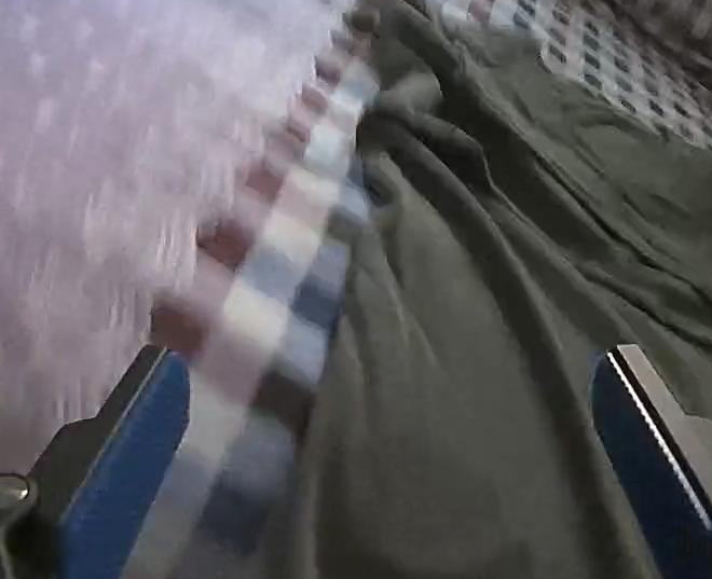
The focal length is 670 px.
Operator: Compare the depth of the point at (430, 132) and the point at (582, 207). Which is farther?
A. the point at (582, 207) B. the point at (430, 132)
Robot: A.
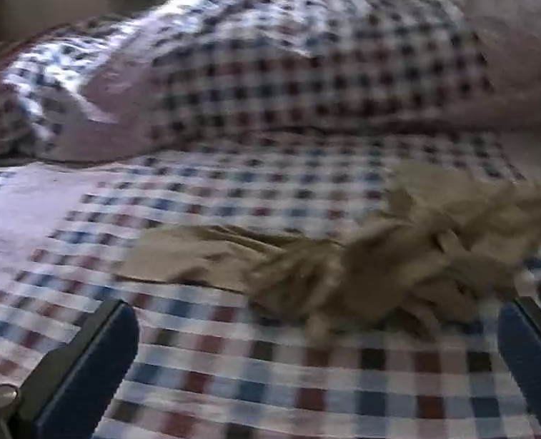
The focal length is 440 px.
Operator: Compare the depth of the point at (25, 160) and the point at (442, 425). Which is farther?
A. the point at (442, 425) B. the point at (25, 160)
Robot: B.
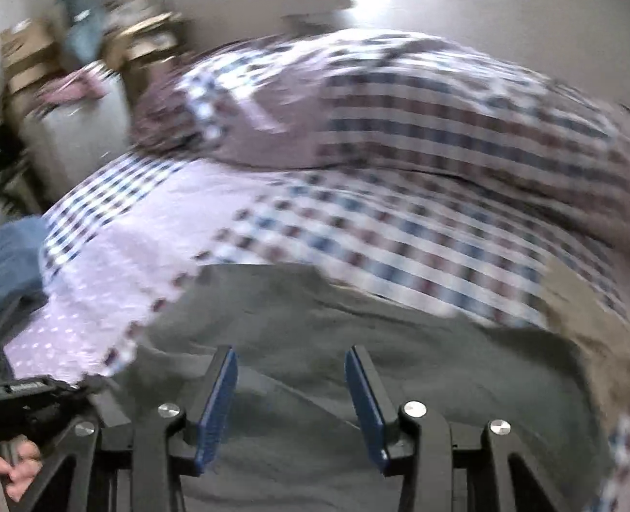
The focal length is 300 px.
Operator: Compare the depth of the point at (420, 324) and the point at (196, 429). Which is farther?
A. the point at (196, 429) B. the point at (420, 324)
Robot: B.
